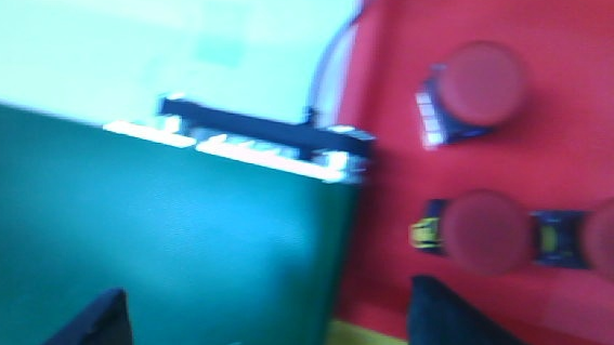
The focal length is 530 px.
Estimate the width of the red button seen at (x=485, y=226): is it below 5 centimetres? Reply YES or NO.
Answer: YES
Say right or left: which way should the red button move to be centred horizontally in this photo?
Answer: left
